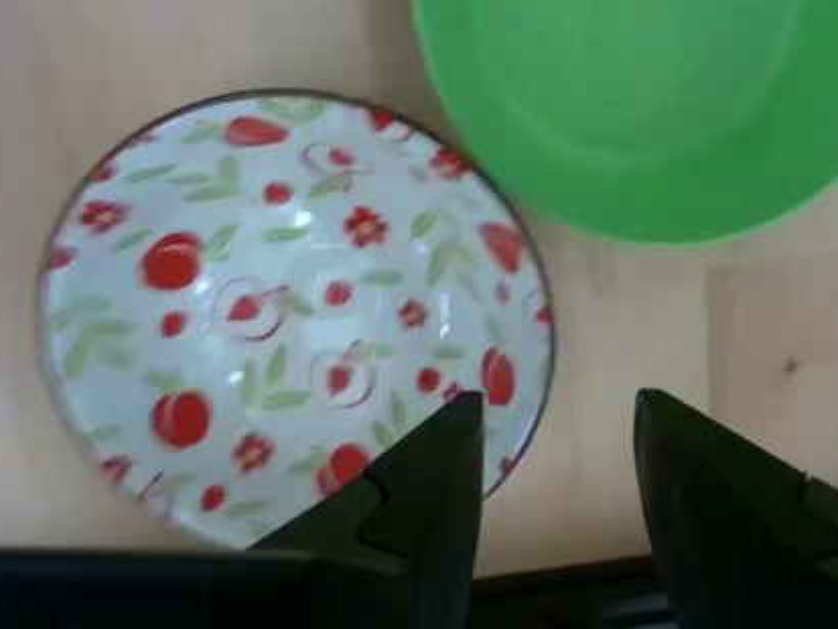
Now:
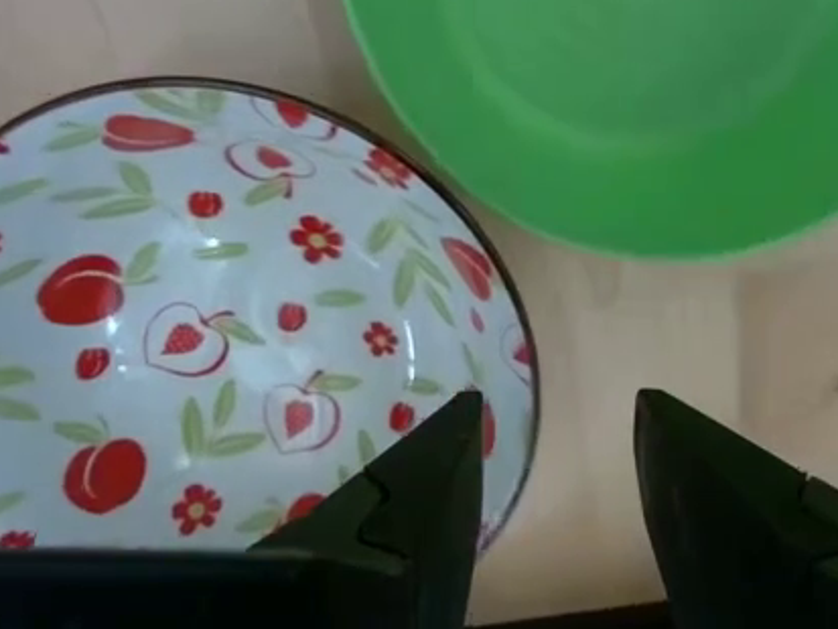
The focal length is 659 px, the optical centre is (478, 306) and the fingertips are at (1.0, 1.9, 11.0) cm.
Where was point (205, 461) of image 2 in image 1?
[261, 412]
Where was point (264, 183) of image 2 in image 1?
[329, 178]
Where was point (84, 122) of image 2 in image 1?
[215, 121]
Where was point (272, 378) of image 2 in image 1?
[319, 344]
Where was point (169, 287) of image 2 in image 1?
[239, 263]
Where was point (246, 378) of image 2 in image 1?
[296, 344]
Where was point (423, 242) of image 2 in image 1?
[459, 229]
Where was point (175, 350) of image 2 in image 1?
[238, 317]
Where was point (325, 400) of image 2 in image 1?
[363, 365]
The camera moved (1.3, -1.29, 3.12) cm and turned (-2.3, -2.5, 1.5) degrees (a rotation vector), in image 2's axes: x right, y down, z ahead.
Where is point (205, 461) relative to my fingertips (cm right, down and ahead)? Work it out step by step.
Match in image 1: (261, 412)
Lens distortion: small
With the camera's turn undone = (261, 412) rotated by (2.3, 2.5, -1.5) degrees = (296, 389)
Parallax in x = 296 - 205 = 91 px
Pixels from centre = 296 - 478 = -182 px
Depth = (focal length × move right - pixels from centre × move ahead) / parallax = (659 × 1.3 - (-182) × 3.12) / 91 = (856.7 - (-567.84)) / 91 = 1424.54 / 91 = 15.7 cm
Right of the camera = (x - centre x) × depth / focal length = (205 - 478) × 15.7 / 659 = -6.5 cm
Down from the camera = (y - centre y) × depth / focal length = (461 - 306) × 15.7 / 659 = 3.7 cm
Offset = (right, down, depth) - fingertips = (-6.5, 3.7, 15.7) - (1.0, 1.9, 11.0) = (-7.5, 1.8, 4.7) cm
Is that point where the fingertips would close? no
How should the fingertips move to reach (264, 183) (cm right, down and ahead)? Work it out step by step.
Match in image 1: (329, 178)
Lens distortion: small
With the camera's turn undone = (329, 178) rotated by (2.3, 2.5, -1.5) degrees = (354, 155)
Parallax in x = 354 - 264 = 90 px
Pixels from centre = 354 - 478 = -124 px
Depth = (focal length × move right - pixels from centre × move ahead) / parallax = (659 × 1.3 - (-124) × 3.12) / 90 = (856.7 - (-386.88)) / 90 = 1243.58 / 90 = 13.8 cm
Right of the camera = (x - centre x) × depth / focal length = (264 - 478) × 13.8 / 659 = -4.5 cm
Down from the camera = (y - centre y) × depth / focal length = (183 - 306) × 13.8 / 659 = -2.6 cm
Offset = (right, down, depth) - fingertips = (-4.5, -2.6, 13.8) - (1.0, 1.9, 11.0) = (-5.5, -4.5, 2.8) cm
Is that point where the fingertips would close? no
